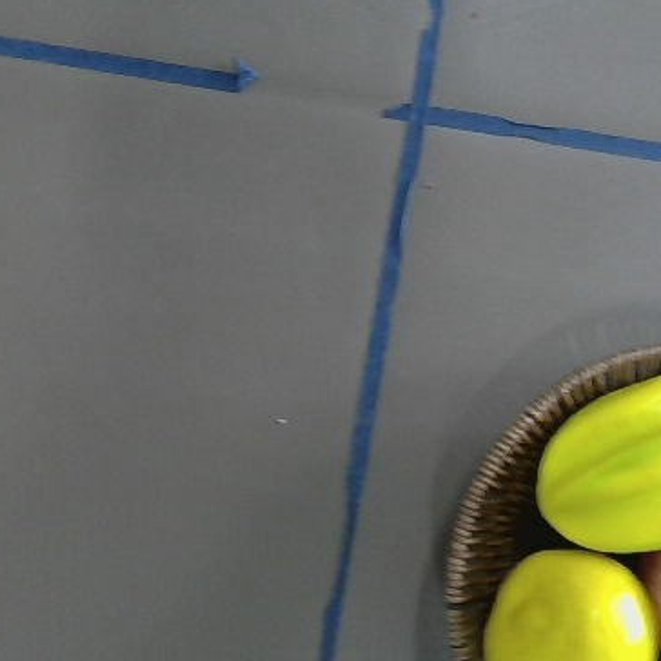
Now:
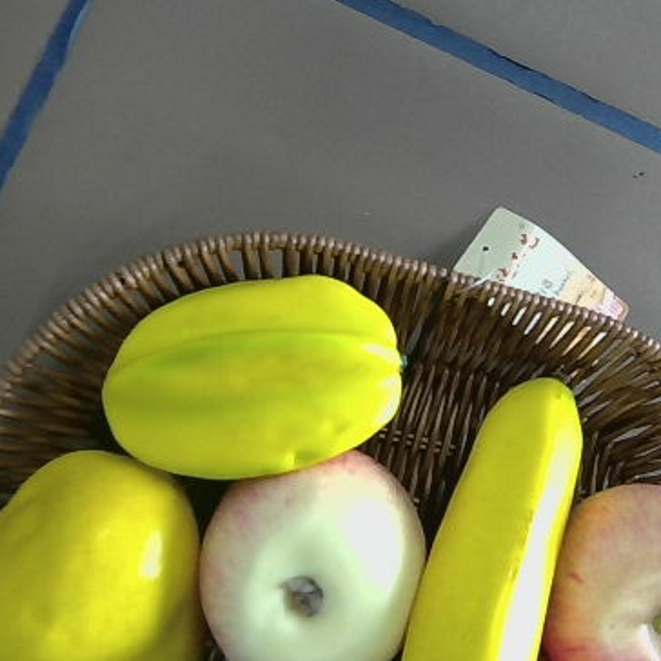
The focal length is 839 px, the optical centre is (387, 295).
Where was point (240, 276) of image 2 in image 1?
[604, 389]
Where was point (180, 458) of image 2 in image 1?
[634, 540]
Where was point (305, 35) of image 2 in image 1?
[574, 184]
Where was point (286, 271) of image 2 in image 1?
[637, 375]
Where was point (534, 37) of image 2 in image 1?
out of view
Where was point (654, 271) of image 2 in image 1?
out of view
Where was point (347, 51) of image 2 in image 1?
[609, 187]
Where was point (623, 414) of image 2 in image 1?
out of view
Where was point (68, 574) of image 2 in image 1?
[592, 648]
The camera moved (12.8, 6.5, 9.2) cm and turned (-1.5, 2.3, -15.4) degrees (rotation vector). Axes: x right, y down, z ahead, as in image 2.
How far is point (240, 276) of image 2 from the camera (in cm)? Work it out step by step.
In image 1: (604, 389)
Lens distortion: small
With the camera's turn undone = (604, 389) rotated by (1.5, -2.3, 15.4) degrees = (539, 415)
Shift in x = 539 - 240 = 299 px
Pixels from centre = 539 - 387 = 152 px
Depth = (focal length * move right - pixels from centre * move ahead) / shift = (839 * 12.8 - 152 * 9.2) / 299 = (10739.2 - 1398.4) / 299 = 9340.8 / 299 = 31.2 cm
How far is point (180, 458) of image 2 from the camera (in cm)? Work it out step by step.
In image 1: (634, 540)
Lens distortion: small
With the camera's turn undone = (634, 540) rotated by (1.5, -2.3, 15.4) degrees = (527, 566)
Shift in x = 527 - 180 = 347 px
Pixels from centre = 527 - 387 = 140 px
Depth = (focal length * move right - pixels from centre * move ahead) / shift = (839 * 12.8 - 140 * 9.2) / 347 = (10739.2 - 1288) / 347 = 9451.2 / 347 = 27.2 cm
